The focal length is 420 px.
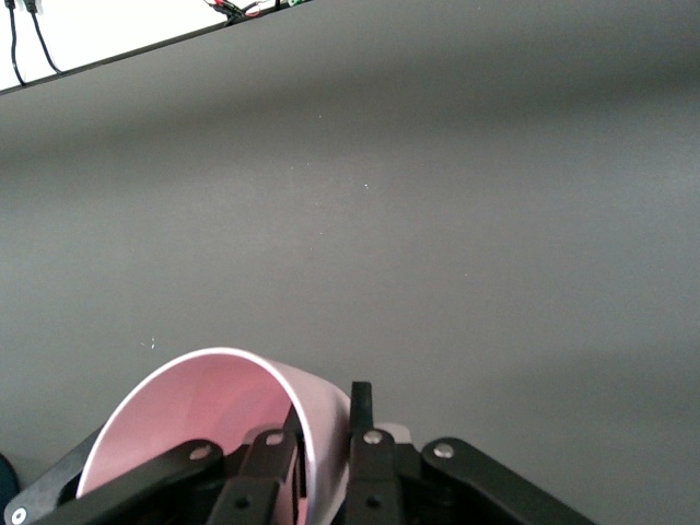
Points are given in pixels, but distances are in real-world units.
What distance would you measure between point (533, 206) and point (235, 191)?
1.229ft

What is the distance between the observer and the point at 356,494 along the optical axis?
89mm

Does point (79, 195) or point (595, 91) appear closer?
point (595, 91)

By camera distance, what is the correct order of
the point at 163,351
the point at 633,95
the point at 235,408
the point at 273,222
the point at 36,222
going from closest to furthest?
the point at 235,408 < the point at 633,95 < the point at 273,222 < the point at 163,351 < the point at 36,222

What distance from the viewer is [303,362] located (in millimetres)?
553

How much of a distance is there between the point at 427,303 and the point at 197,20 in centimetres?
49.0

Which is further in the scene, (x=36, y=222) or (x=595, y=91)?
(x=36, y=222)

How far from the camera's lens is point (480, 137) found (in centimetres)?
48.4

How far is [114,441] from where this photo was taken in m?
0.16

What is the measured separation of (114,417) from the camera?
15.6 cm

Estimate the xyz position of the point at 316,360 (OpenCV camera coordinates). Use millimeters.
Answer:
(-47, 125, 548)

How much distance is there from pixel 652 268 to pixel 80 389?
0.80 metres

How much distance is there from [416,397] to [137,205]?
18.68 inches

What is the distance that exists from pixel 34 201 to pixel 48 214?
36mm

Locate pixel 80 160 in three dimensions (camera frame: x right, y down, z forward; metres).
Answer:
(-0.415, -0.158, 0.639)

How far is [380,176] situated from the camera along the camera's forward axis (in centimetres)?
51.7

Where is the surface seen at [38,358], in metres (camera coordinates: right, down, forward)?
(-0.508, 0.152, 0.678)

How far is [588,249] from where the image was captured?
0.46 meters

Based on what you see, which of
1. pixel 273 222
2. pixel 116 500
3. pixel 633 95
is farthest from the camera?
pixel 273 222

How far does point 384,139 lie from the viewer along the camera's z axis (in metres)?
0.51

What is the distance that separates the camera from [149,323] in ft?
2.02

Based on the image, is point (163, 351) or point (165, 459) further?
point (163, 351)

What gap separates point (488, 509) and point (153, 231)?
61.5cm
